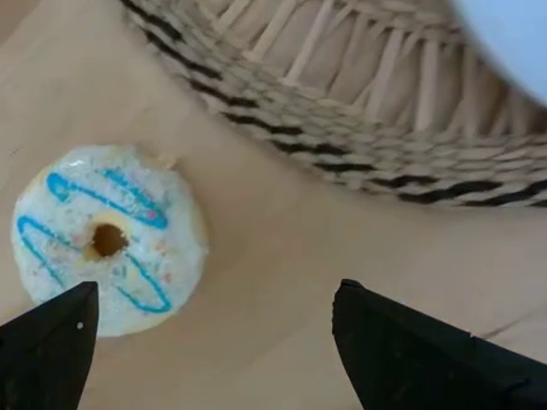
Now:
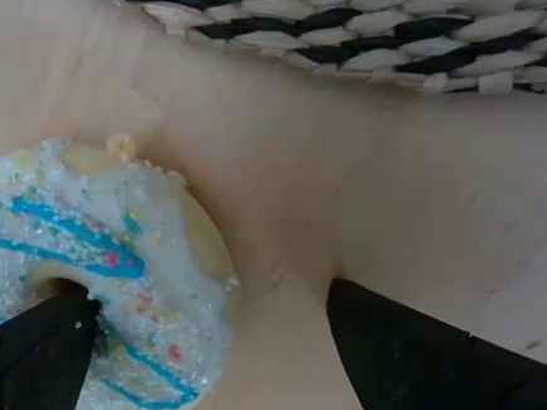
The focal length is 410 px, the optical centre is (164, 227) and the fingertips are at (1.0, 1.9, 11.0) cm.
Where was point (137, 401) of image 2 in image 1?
[135, 304]
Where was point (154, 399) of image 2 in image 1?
[146, 304]
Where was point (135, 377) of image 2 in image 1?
[139, 288]
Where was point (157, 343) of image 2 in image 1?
[159, 270]
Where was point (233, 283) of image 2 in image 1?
[207, 249]
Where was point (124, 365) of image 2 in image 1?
[135, 279]
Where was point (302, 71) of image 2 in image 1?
[270, 151]
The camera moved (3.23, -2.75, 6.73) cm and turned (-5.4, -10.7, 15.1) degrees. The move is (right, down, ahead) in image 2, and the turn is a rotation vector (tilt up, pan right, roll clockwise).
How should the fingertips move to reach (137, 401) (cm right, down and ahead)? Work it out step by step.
Same point in image 1: (135, 304)
Lens distortion: small
Without the rotation = (135, 304) rotated by (5.4, 10.7, -15.1) degrees = (227, 260)
Disparity in y = 260 - 401 = -141 px
Pixels from centre = 260 - 227 = 33 px
Depth = (focal length * move down - pixels from centre * move ahead) / disparity = (410 * (-2.75) - 33 * 6.73) / (-141) = (-1127.5 - 222.09) / (-141) = -1349.59 / (-141) = 9.6 cm
Right of the camera = (x - centre x) * depth / focal length = (137 - 164) * 9.6 / 410 = -0.6 cm
Down from the camera = (y - centre y) * depth / focal length = (401 - 227) * 9.6 / 410 = 4.1 cm
Offset = (right, down, depth) - fingertips = (-0.6, 4.1, 9.6) - (1.0, 1.9, 11.0) = (-1.6, 2.2, -1.4) cm
Between the fingers? maybe
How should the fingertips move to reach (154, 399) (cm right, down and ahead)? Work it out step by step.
Same point in image 1: (146, 304)
Lens distortion: small
Without the rotation = (146, 304) rotated by (5.4, 10.7, -15.1) degrees = (238, 258)
Disparity in y = 258 - 399 = -141 px
Pixels from centre = 258 - 227 = 31 px
Depth = (focal length * move down - pixels from centre * move ahead) / disparity = (410 * (-2.75) - 31 * 6.73) / (-141) = (-1127.5 - 208.63) / (-141) = -1336.13 / (-141) = 9.5 cm
Right of the camera = (x - centre x) * depth / focal length = (154 - 164) * 9.5 / 410 = -0.2 cm
Down from the camera = (y - centre y) * depth / focal length = (399 - 227) * 9.5 / 410 = 4.0 cm
Offset = (right, down, depth) - fingertips = (-0.2, 4.0, 9.5) - (1.0, 1.9, 11.0) = (-1.2, 2.1, -1.5) cm
Between the fingers? maybe
